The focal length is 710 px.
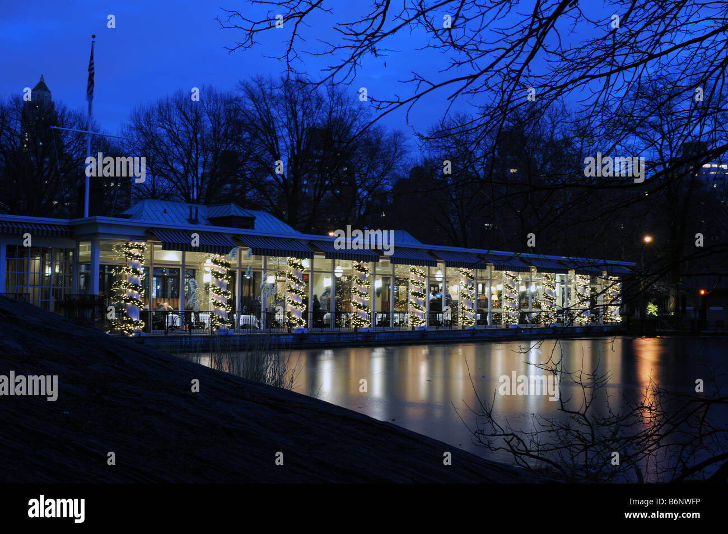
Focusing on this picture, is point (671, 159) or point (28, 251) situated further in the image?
point (28, 251)

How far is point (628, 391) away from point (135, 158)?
35449mm

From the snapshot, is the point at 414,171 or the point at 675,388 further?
the point at 675,388

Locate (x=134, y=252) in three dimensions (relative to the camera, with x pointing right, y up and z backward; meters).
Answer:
(-7.71, 0.47, -23.77)

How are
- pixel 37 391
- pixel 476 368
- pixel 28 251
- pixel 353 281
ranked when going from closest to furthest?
pixel 37 391 < pixel 476 368 < pixel 28 251 < pixel 353 281

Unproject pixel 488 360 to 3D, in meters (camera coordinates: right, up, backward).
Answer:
(3.70, -2.79, -21.11)

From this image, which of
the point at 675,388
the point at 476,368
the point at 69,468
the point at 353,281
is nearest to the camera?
the point at 69,468

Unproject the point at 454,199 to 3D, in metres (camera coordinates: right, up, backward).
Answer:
(0.45, 0.34, -3.55)

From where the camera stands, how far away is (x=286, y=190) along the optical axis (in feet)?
148

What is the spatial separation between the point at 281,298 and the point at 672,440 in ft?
71.2

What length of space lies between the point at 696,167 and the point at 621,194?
21.2 inches

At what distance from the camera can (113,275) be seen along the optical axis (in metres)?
24.6

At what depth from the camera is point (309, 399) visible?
415 cm

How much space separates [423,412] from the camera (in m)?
11.1

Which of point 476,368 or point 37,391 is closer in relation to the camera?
point 37,391

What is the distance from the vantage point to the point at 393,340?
29.6 metres

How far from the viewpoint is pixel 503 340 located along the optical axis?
32.6 metres

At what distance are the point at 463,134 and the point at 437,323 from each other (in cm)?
3056

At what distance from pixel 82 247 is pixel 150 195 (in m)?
19.5

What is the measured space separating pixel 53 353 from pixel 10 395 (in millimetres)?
533

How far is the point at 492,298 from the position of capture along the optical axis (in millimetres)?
39531

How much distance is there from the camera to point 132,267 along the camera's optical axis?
23781 mm

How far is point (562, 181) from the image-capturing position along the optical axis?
3543 mm
